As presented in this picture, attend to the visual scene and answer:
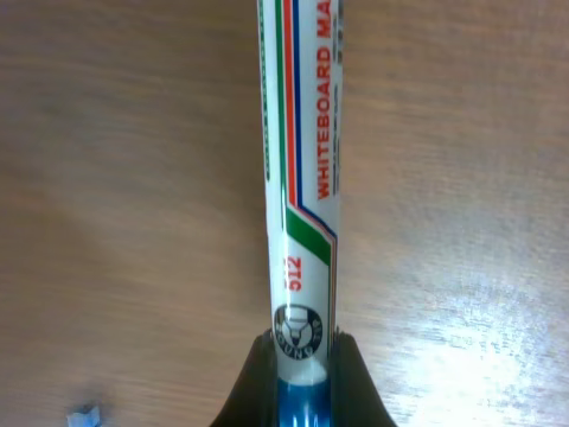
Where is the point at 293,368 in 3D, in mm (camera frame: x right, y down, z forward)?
(2, 34, 83)

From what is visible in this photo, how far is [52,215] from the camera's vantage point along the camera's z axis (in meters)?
0.144

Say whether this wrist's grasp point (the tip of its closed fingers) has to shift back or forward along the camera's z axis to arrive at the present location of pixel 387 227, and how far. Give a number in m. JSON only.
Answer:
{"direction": "forward", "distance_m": 0.031}

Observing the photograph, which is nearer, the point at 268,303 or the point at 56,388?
the point at 268,303

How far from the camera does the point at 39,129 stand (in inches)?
5.29

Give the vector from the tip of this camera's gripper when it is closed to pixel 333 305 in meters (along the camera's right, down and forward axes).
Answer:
(0.005, -0.015, -0.013)

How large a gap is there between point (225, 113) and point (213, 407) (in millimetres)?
117

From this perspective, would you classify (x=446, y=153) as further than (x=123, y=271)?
No

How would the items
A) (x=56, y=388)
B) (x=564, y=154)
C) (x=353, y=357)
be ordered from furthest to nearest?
(x=56, y=388)
(x=564, y=154)
(x=353, y=357)

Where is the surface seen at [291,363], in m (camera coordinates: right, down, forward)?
(0.002, 0.032, 0.083)

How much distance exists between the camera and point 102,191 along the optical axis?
138 millimetres

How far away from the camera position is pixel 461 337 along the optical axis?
133 millimetres

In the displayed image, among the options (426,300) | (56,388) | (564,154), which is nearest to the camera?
(564,154)

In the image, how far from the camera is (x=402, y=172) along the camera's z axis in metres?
0.120

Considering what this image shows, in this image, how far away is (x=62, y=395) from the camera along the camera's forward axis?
0.555ft

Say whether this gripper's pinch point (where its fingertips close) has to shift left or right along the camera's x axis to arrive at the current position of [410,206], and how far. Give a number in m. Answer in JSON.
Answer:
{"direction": "right", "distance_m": 0.036}

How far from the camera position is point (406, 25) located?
10.8 cm

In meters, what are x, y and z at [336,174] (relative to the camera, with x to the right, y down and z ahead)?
(0.010, -0.007, 0.075)

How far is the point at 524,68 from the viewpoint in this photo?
106 millimetres

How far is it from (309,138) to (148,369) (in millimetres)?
131

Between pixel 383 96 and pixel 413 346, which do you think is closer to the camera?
pixel 383 96

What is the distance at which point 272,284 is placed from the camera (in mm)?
82

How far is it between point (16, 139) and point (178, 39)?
6.8 cm

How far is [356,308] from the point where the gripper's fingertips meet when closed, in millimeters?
46

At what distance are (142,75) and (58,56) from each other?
2.8 centimetres

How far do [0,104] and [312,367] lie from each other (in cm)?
13.3

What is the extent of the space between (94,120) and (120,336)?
0.273ft
